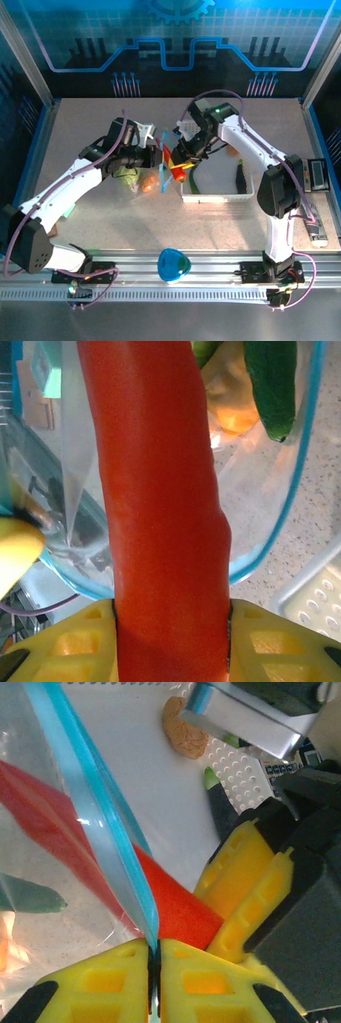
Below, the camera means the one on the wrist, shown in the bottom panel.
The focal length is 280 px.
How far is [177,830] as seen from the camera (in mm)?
373

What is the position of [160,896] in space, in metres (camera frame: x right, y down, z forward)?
(-0.004, 0.018, 0.113)

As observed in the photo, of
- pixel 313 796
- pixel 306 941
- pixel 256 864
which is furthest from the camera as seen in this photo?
pixel 256 864

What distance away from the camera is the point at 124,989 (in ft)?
0.200

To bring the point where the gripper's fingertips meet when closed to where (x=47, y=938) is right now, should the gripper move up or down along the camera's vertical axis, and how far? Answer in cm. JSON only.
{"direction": "down", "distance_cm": 4.8}

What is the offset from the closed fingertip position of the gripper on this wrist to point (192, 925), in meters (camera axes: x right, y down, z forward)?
(0.014, -0.004, 0.022)

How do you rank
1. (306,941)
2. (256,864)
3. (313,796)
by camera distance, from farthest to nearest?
(256,864), (313,796), (306,941)

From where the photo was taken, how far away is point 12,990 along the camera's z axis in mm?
227

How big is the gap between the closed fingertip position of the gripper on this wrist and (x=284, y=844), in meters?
0.062

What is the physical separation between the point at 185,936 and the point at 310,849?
0.188ft

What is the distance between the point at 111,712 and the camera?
350 mm

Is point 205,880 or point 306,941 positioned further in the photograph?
point 205,880

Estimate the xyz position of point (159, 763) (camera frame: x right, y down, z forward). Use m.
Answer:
(-0.015, -0.122, 0.379)

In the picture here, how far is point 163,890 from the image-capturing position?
0.114 m

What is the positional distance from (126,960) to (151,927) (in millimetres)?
13

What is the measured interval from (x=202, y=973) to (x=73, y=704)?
34.8 cm

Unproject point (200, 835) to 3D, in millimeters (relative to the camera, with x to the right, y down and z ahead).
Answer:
(42, -25, 396)

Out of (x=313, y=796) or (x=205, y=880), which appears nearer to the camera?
(x=313, y=796)

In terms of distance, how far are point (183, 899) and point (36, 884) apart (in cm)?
20.0

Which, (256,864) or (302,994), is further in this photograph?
(256,864)

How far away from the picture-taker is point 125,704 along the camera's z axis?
1.201 feet

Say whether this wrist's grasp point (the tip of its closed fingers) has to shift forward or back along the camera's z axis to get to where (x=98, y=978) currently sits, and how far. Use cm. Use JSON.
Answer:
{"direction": "back", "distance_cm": 2.3}

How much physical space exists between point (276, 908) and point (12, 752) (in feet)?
0.974

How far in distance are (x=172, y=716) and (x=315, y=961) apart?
1.203 feet

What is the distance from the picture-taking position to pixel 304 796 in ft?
0.373

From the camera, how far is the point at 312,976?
0.281 ft

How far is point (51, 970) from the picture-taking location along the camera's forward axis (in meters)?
0.251
